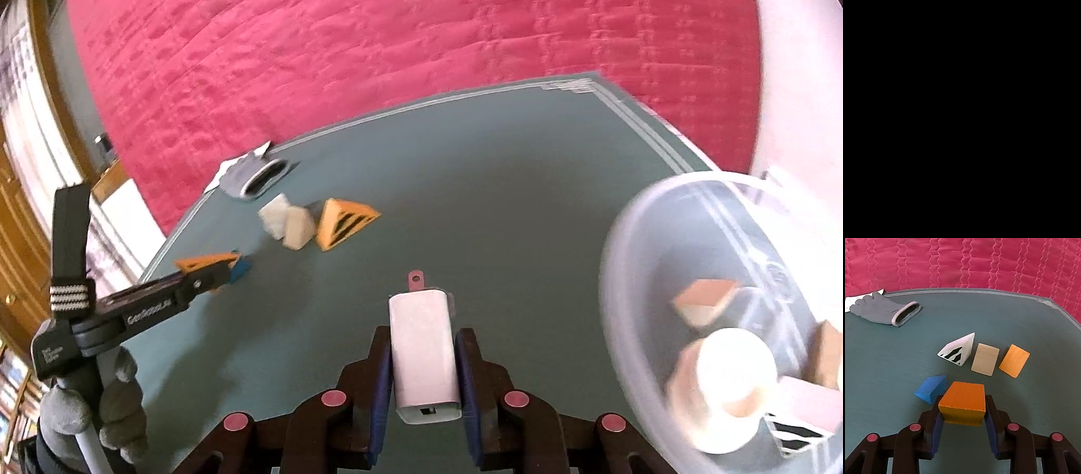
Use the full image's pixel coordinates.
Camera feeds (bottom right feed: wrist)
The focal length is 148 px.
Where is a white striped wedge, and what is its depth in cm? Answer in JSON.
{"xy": [959, 351], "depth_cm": 18.9}
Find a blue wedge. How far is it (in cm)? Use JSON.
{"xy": [932, 386], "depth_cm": 15.3}
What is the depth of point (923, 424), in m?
0.085
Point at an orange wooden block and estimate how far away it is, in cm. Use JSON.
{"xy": [963, 403], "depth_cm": 9.7}
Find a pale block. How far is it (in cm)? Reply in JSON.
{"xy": [985, 363], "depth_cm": 19.7}
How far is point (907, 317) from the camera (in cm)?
27.4
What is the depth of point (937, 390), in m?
0.153
